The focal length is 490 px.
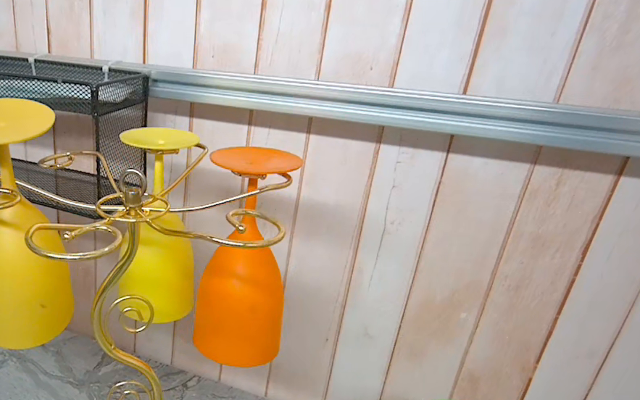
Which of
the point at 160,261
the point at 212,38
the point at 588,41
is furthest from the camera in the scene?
the point at 212,38

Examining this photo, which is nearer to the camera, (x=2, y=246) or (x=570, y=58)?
(x=2, y=246)

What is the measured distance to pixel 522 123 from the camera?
52.4 cm

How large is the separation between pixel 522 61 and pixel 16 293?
48.9 cm

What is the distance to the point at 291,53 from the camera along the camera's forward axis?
1.892ft

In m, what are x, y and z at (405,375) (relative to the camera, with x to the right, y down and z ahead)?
(0.098, 0.205, 0.643)

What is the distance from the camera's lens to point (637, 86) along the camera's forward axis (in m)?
0.537

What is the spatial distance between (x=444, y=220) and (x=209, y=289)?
289mm

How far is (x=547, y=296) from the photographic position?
0.594 m

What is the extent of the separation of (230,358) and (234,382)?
31.1 centimetres

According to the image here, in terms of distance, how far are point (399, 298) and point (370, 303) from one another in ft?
0.111

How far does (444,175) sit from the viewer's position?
1.911ft

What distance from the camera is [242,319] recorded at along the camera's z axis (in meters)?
0.401

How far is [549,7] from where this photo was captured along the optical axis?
533mm

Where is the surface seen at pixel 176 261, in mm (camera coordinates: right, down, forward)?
(-138, 55, 451)

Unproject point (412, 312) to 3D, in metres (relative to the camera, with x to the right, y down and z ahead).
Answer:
(0.100, 0.128, 0.624)

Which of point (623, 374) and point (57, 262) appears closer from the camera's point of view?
point (57, 262)

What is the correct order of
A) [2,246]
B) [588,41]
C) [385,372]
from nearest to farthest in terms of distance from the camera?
[2,246] < [588,41] < [385,372]

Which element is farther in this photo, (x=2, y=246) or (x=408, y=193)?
(x=408, y=193)

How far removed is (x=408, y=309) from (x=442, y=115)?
215mm

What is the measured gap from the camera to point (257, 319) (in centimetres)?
40.1

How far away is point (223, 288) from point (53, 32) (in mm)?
419

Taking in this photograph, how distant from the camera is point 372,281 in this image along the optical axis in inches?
24.51
